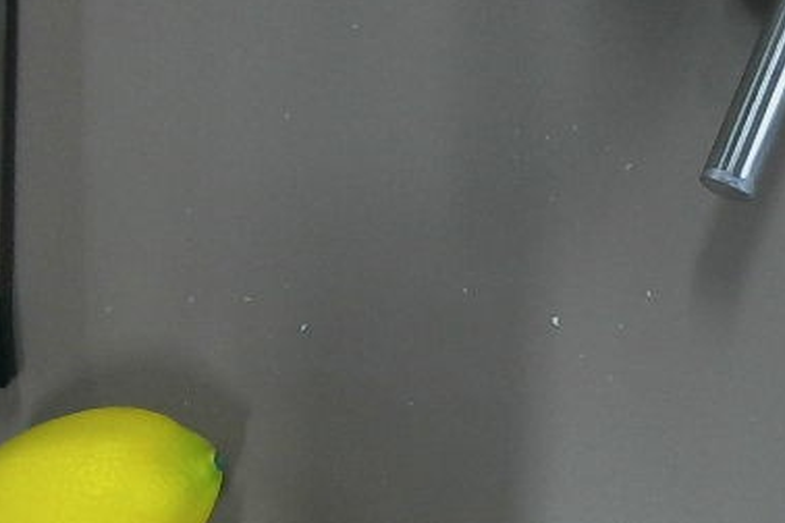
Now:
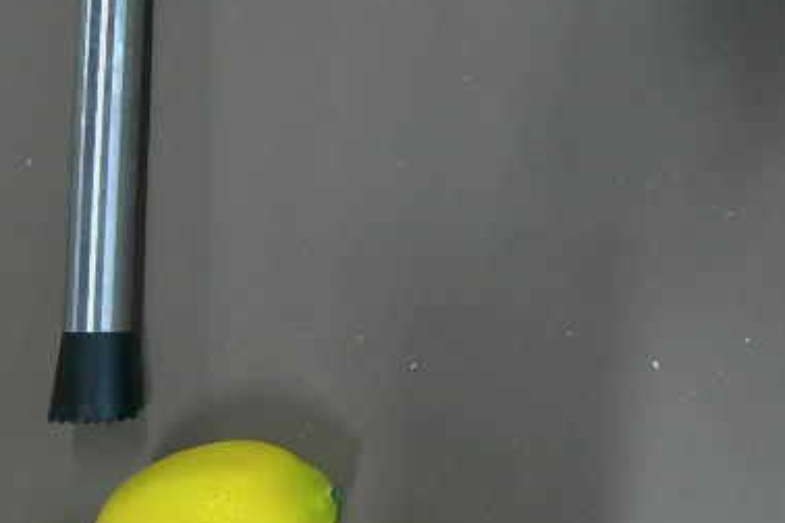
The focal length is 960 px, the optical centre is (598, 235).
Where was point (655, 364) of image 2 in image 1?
[554, 320]
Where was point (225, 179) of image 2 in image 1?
[99, 134]
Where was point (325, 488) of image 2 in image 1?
[207, 455]
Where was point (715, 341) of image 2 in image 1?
[616, 295]
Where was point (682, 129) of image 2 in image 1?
[580, 79]
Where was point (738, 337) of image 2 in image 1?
[639, 291]
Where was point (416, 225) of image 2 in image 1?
[304, 180]
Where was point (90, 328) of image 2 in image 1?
out of view
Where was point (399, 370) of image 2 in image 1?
[289, 332]
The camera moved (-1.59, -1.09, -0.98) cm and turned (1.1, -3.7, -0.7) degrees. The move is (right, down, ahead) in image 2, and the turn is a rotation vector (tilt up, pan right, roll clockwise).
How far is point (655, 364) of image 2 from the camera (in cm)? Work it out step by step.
In image 1: (554, 320)
Lens distortion: small
Corrected for the turn = (554, 320) rotated by (-1.1, 3.7, 0.7) degrees = (615, 338)
Shift in x = 615 - 655 = -40 px
Pixels from centre = 615 - 598 = 17 px
Depth = (focal length * move right - pixels from centre * move ahead) / shift = (960 * (-1.59) - 17 * (-0.98)) / (-40) = (-1526.4 - (-16.66)) / (-40) = -1509.74 / (-40) = 37.7 cm
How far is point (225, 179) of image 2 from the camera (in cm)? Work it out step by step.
In image 1: (99, 134)
Lens distortion: small
Corrected for the turn = (99, 134) rotated by (-1.1, 3.7, 0.7) degrees = (177, 150)
Shift in x = 177 - 225 = -48 px
Pixels from centre = 177 - 598 = -421 px
Depth = (focal length * move right - pixels from centre * move ahead) / shift = (960 * (-1.59) - (-421) * (-0.98)) / (-48) = (-1526.4 - 412.58) / (-48) = -1938.98 / (-48) = 40.4 cm
